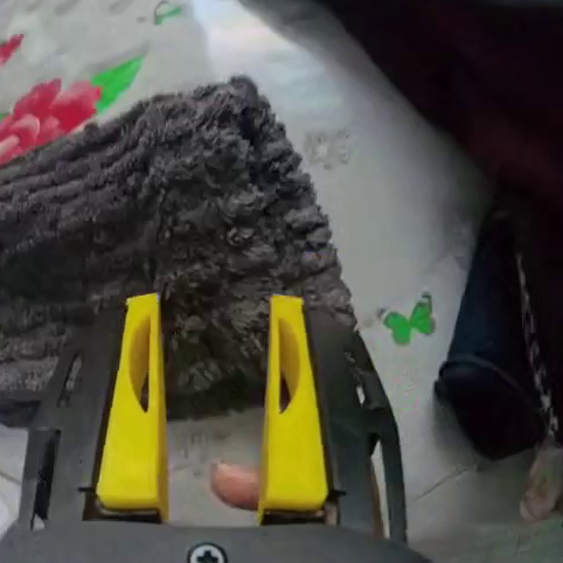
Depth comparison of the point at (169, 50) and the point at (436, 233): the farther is the point at (169, 50).
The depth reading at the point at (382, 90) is 0.281 m.
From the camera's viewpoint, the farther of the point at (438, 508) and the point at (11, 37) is the point at (11, 37).
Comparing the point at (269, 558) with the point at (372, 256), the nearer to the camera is the point at (269, 558).
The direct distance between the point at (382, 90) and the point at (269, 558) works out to 0.340 m.
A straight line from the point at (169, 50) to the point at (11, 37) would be 0.418 m long.
